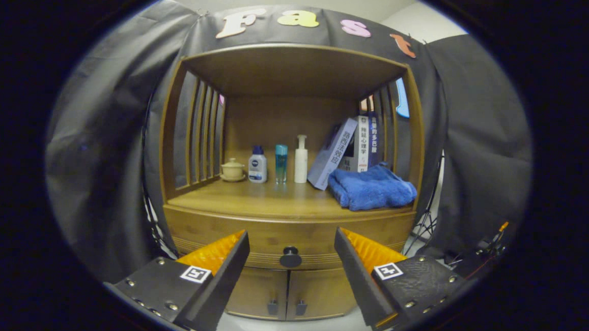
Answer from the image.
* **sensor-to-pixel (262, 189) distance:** 463 mm.
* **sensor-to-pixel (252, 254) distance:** 268 mm.
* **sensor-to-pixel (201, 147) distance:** 473 mm.
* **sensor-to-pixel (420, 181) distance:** 279 mm.
